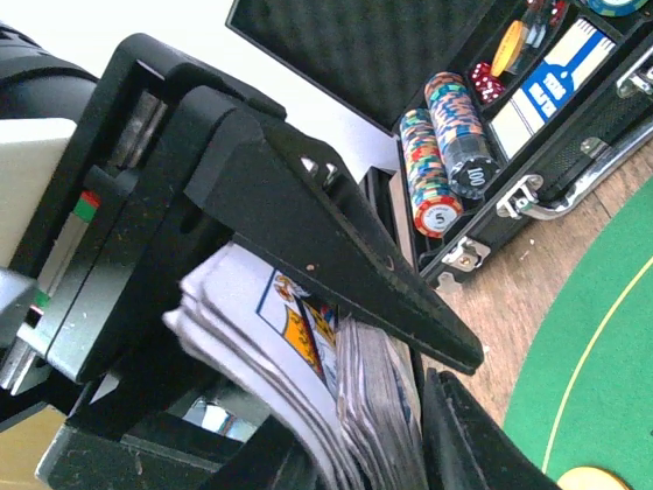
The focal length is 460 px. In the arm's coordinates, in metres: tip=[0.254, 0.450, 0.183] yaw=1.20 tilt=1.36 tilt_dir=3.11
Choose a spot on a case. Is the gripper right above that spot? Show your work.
Case: pixel (366, 25)
Spot straight below the gripper: right of the image
Offset right in the image ≈ -0.085 m
Offset up in the image ≈ 0.407 m
Image right, in the arm's axes = (cos(yaw), sin(yaw)) = (cos(1.20), sin(1.20)) = (0.362, 0.932)
Image up, in the arm's axes = (-sin(yaw), cos(yaw)) = (-0.932, 0.362)
Move = offset right * image right + offset up * image up = -0.085 * (0.362, 0.932) + 0.407 * (-0.932, 0.362) = (-0.410, 0.068) m
New position = tip + move = (0.254, 0.450) + (-0.410, 0.068) = (-0.156, 0.518) m
Distance to move = sqrt((-0.410)^2 + 0.068^2) = 0.416 m
Lined up (within 0.02 m)? 0.416 >= 0.02, so no
